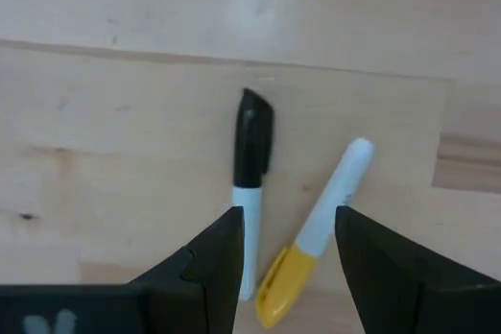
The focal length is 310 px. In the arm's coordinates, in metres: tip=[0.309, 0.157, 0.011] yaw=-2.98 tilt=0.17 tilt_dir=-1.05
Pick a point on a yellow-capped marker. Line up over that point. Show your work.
Yellow-capped marker: at (321, 219)
Going straight down, the gripper lands at: (288, 194)
Offset right in the image ≈ 0.013 m
Offset up in the image ≈ -0.008 m
Image right, in the arm's axes = (cos(yaw), sin(yaw)) = (cos(-2.98), sin(-2.98)) = (-0.987, -0.161)
Image up, in the arm's axes = (-sin(yaw), cos(yaw)) = (0.161, -0.987)
Move = offset right × image right + offset up × image up = 0.013 × (-0.987, -0.161) + (-0.008) × (0.161, -0.987) = (-0.014, 0.006) m
Target = tip + move = (0.309, 0.157) + (-0.014, 0.006) = (0.295, 0.163) m
Length of the move = √((-0.014)² + 0.006²) = 0.015 m
Lined up to begin with (within 0.02 m)? 0.015 < 0.02, so yes
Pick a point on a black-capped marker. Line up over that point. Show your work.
Black-capped marker: at (249, 180)
Going straight down, the gripper lands at: (288, 194)
Offset right in the image ≈ -0.016 m
Offset up in the image ≈ 0.008 m
Image right, in the arm's axes = (cos(yaw), sin(yaw)) = (cos(-2.98), sin(-2.98)) = (-0.987, -0.161)
Image up, in the arm's axes = (-sin(yaw), cos(yaw)) = (0.161, -0.987)
Move = offset right × image right + offset up × image up = -0.016 × (-0.987, -0.161) + 0.008 × (0.161, -0.987) = (0.017, -0.005) m
Target = tip + move = (0.309, 0.157) + (0.017, -0.005) = (0.326, 0.152) m
Length of the move = √(0.017² + (-0.005)²) = 0.018 m
Lined up to begin with (within 0.02 m)? 0.018 < 0.02, so yes
